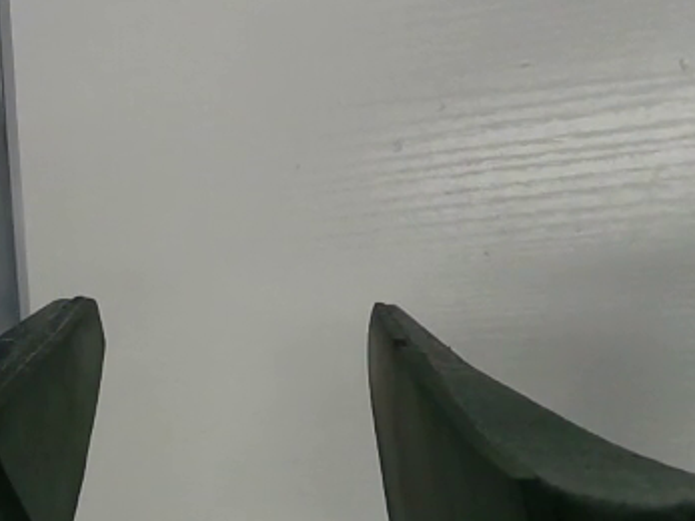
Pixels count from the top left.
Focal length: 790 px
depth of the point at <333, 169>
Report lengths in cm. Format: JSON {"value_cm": 29.9}
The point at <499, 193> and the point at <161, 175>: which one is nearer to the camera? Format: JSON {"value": "point at <499, 193>"}
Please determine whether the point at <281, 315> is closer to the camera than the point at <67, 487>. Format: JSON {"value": false}
